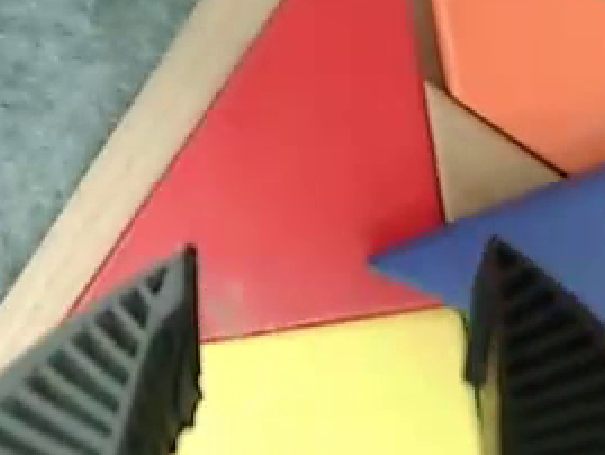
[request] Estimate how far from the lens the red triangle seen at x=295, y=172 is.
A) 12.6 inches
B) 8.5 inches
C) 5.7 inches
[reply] C
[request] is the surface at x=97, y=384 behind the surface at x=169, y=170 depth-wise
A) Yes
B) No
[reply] B
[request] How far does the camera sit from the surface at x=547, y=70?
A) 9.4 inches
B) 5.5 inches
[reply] B
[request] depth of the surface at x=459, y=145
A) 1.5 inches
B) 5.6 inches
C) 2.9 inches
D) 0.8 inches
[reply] B
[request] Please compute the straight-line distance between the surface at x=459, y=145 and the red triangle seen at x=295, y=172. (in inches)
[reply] 0.9 inches
